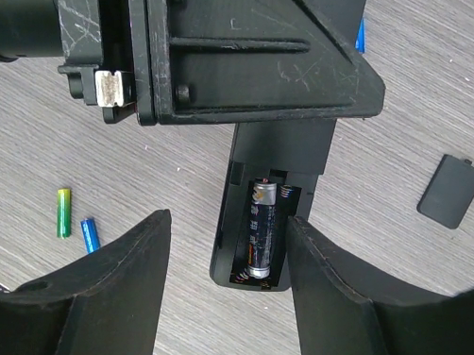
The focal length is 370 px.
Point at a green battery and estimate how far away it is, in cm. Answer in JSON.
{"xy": [63, 225], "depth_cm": 32.0}
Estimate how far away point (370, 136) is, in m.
0.323
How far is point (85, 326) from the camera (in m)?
0.066
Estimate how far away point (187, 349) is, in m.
0.325
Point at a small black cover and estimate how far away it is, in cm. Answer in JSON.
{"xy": [453, 187], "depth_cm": 31.6}
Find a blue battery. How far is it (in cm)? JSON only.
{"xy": [88, 226], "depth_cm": 32.0}
